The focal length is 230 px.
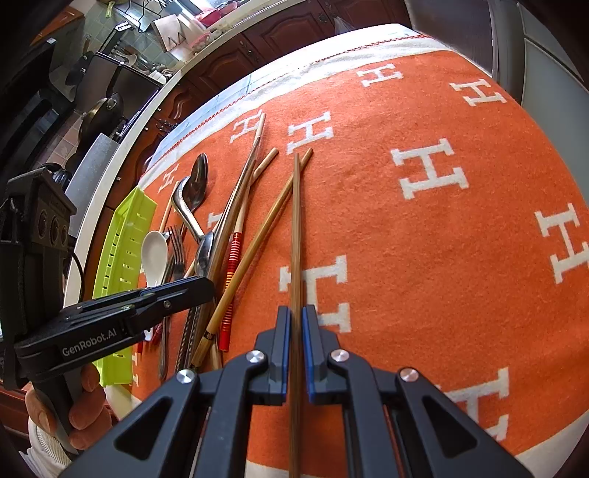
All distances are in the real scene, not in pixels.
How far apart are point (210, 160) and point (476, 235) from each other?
0.948 feet

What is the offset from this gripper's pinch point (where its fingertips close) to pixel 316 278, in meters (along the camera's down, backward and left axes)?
(-0.021, -0.005, -0.012)

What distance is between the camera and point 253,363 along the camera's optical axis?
0.244 ft

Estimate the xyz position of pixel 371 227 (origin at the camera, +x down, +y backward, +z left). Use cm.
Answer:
(-1.5, -12.8, -4.5)

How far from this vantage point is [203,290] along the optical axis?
150 mm

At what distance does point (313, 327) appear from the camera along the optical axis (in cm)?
9.9

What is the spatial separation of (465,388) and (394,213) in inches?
4.24

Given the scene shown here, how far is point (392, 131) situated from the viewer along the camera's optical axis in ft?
0.469

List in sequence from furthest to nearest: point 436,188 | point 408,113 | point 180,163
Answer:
point 180,163 → point 408,113 → point 436,188

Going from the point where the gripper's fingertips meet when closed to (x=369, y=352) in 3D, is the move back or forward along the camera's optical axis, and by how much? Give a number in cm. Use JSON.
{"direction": "back", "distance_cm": 2.5}

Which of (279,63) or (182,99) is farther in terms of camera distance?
(182,99)

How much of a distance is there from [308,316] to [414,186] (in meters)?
0.101

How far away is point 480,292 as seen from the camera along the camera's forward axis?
8.5 cm

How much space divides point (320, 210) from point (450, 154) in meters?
0.102

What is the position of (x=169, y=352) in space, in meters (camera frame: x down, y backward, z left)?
(0.097, -0.180, 0.124)

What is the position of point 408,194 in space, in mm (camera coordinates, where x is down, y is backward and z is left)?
(-36, -123, -69)

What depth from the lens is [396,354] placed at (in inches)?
3.84

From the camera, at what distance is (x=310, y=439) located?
0.098 m

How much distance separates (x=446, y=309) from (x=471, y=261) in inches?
1.15

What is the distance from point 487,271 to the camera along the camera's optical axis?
0.086 meters

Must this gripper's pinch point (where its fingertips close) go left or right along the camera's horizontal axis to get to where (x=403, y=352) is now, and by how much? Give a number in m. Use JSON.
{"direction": "right", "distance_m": 0.053}

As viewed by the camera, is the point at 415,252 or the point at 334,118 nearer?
the point at 415,252

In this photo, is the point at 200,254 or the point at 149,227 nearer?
the point at 200,254

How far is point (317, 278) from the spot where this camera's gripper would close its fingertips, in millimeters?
25

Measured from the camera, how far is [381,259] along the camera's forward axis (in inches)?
4.69

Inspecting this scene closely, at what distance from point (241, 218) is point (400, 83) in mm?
203

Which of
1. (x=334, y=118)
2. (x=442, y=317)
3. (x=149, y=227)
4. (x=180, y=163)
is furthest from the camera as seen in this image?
(x=180, y=163)
